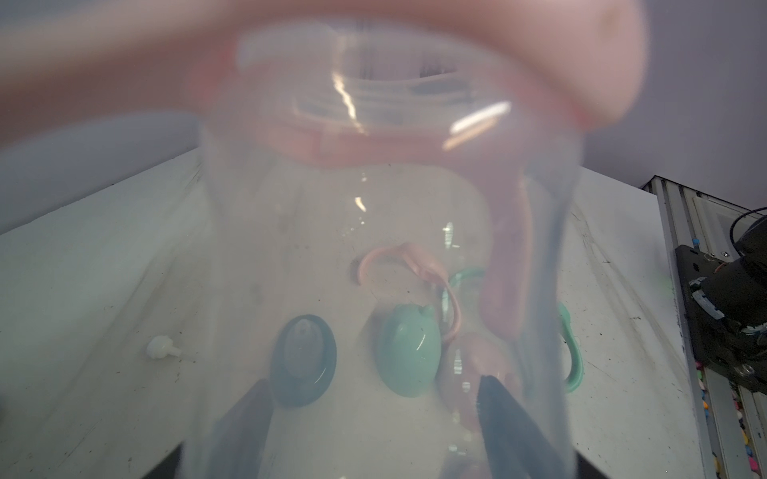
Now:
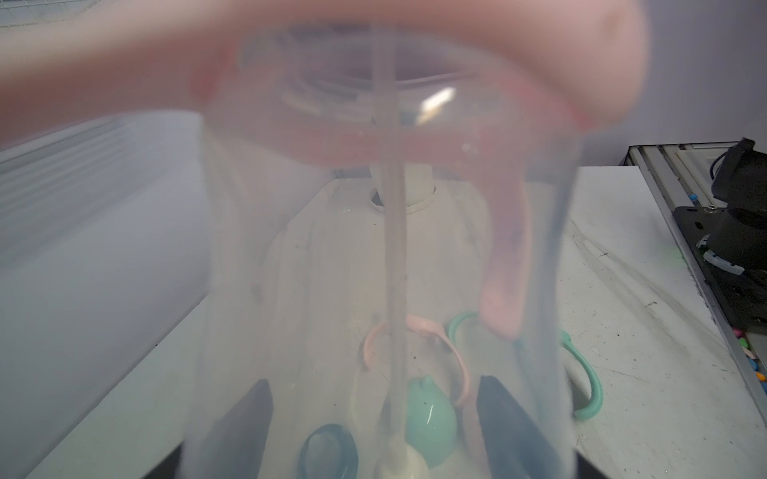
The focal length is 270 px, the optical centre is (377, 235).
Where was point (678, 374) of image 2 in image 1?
[642, 382]
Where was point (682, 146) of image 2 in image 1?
[699, 194]
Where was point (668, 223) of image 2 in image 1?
[668, 255]
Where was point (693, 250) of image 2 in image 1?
[683, 286]
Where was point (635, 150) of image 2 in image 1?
[658, 181]
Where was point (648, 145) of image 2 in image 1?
[670, 181]
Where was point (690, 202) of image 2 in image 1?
[692, 245]
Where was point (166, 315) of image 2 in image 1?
[132, 157]
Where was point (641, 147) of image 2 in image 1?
[664, 181]
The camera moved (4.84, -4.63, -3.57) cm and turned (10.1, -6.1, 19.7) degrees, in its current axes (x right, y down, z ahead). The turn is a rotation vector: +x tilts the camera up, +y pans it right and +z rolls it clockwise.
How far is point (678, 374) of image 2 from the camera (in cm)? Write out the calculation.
In image 1: (642, 382)
Lens distortion: small, but non-square pixels can throw off triangulation
Estimated depth ≈ 26.1 cm
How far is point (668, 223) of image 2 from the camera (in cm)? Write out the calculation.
In image 1: (668, 255)
Lens distortion: small
Without the rotation = (668, 255) rotated by (-10.1, 6.1, -19.7) degrees = (733, 190)
Shift in x = 733 - 668 = 65 px
Pixels from centre = 733 - 377 = 356 px
Depth = (focal length * move right - pixels from centre * move ahead) / shift = (270 * 4.84 - 356 * (-3.57)) / 65 = (1306.8 - (-1270.92)) / 65 = 2577.72 / 65 = 39.7 cm
